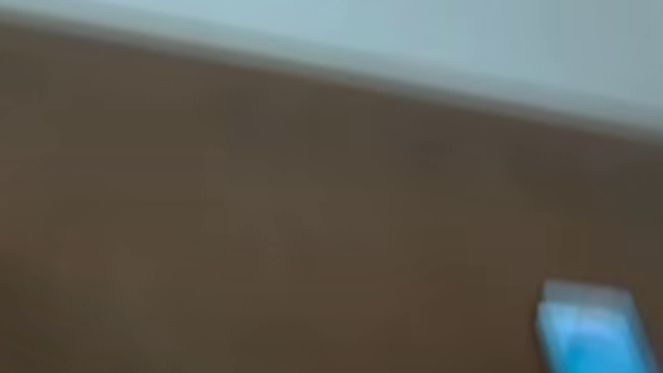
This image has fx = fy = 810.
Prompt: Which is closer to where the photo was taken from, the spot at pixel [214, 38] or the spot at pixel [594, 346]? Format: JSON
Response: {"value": "spot at pixel [594, 346]"}

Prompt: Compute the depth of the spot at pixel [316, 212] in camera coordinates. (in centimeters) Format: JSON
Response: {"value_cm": 67.7}

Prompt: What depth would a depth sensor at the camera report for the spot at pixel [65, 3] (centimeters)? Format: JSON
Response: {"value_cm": 79.8}

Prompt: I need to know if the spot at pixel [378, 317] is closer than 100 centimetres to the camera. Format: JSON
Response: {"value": true}

